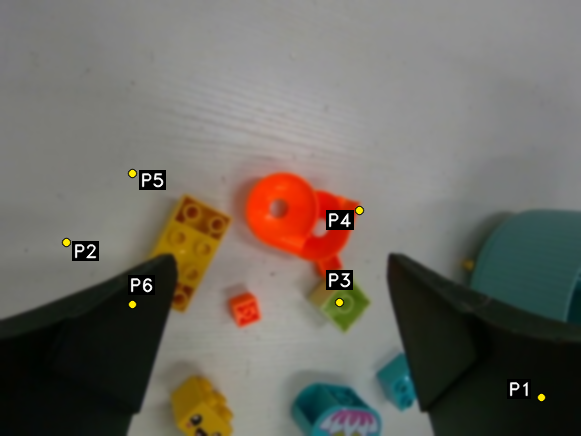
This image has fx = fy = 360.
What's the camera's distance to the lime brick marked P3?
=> The camera is 24.9 cm from the lime brick marked P3.
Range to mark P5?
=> Around 20.3 cm.
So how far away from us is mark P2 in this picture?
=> Roughly 19.3 cm from the viewpoint.
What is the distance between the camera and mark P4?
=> Looks like 27.3 cm.
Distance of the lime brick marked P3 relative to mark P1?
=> Just about 19.0 cm.
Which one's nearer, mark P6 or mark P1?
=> Mark P1.
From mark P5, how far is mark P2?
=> About 5.2 cm.
